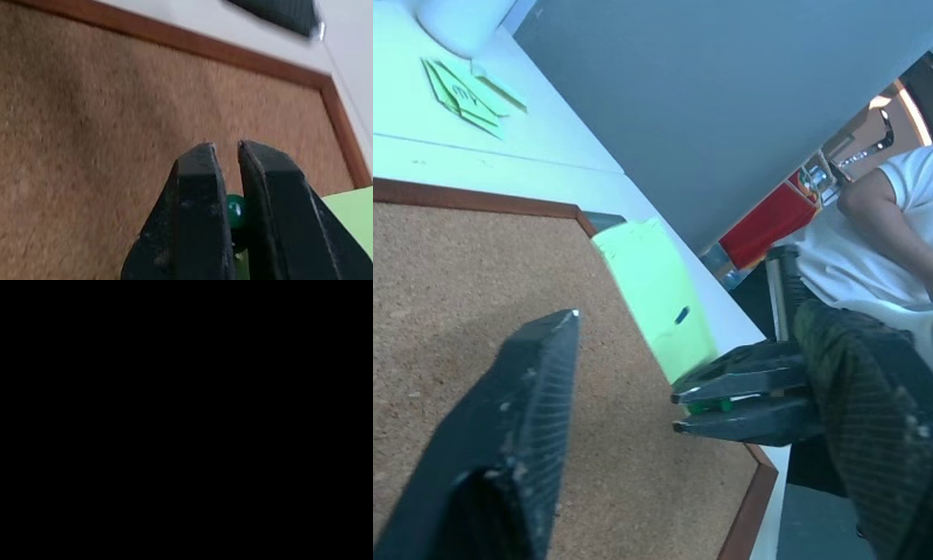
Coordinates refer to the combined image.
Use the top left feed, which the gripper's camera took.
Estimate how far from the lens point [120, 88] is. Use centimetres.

22.4 cm

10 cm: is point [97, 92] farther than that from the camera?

Yes

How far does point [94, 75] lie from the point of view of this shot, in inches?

8.6 in

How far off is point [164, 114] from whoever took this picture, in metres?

0.232 m

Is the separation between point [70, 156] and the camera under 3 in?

No

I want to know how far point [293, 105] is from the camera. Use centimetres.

29.6 cm

